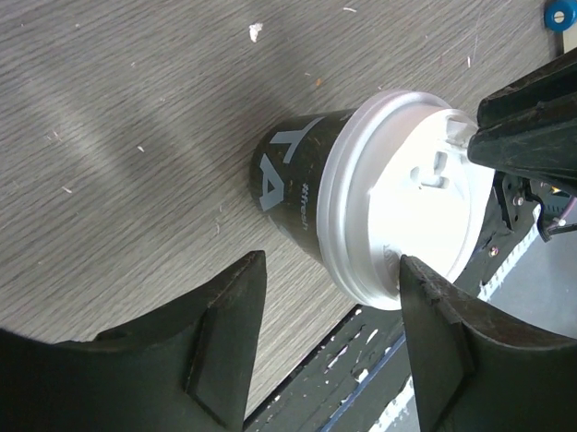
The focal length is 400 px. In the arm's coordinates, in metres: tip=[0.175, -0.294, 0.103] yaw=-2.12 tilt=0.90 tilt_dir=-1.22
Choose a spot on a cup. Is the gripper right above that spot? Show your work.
Cup: at (368, 187)
Spot straight below the gripper: (331, 260)
Gap right in the picture ≈ 0.003 m
Gap up in the picture ≈ 0.030 m
Picture right, in the arm's axes = (cos(yaw), sin(yaw)) = (cos(-2.12), sin(-2.12)) = (-0.522, -0.853)
Picture up, in the arm's axes = (-sin(yaw), cos(yaw)) = (0.853, -0.522)
Move = gap right × picture right + gap up × picture up = 0.003 × (-0.522, -0.853) + 0.030 × (0.853, -0.522) = (0.024, -0.018) m
Target = tip + move = (0.175, -0.294) + (0.024, -0.018) = (0.199, -0.312) m
Distance to move = √(0.024² + (-0.018)²) = 0.030 m
Lined up (within 0.02 m)? 0.030 ≥ 0.02, so no
